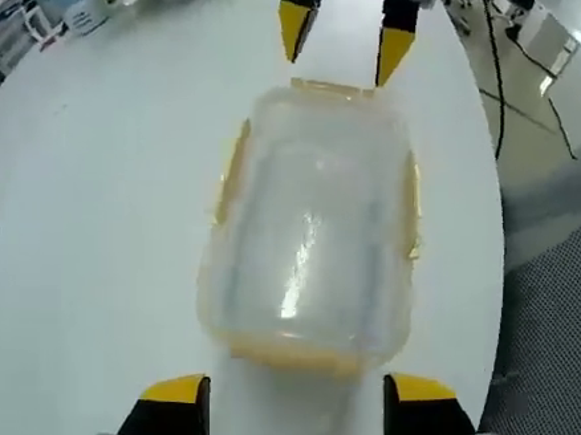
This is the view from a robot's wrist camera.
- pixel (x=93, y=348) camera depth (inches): 7.2
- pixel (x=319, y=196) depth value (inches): 9.3
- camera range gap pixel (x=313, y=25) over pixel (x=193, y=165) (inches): 4.6
